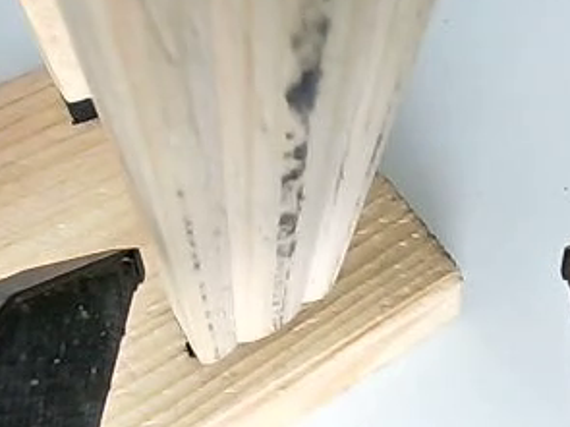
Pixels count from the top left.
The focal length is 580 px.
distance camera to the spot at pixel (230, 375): 5.8 in
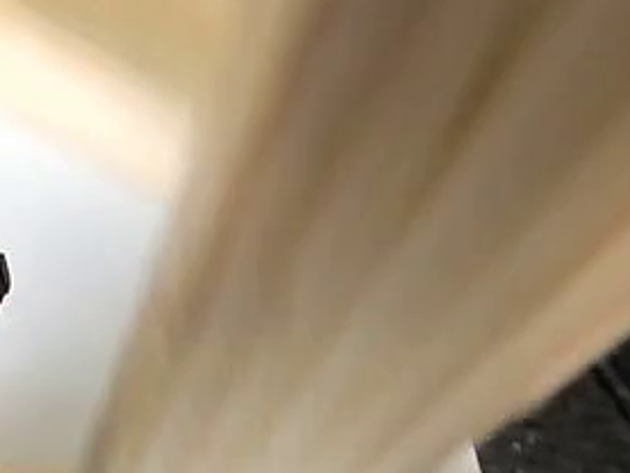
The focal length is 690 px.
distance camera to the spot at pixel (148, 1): 7.0 in
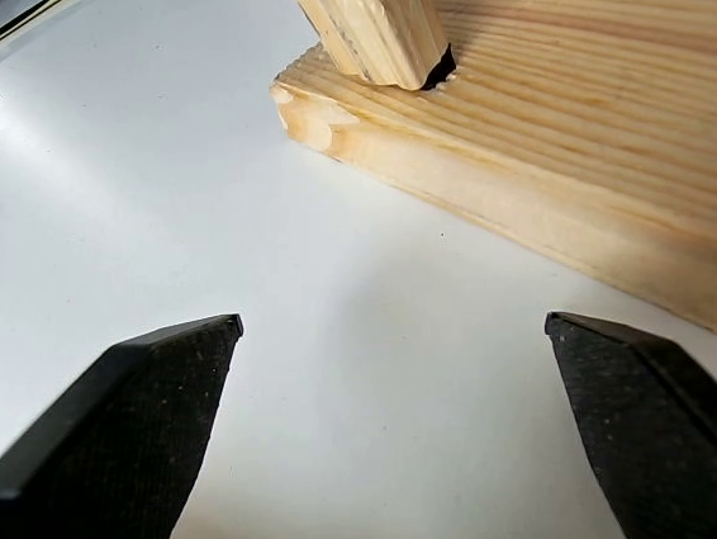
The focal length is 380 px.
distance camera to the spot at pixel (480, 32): 5.8 in
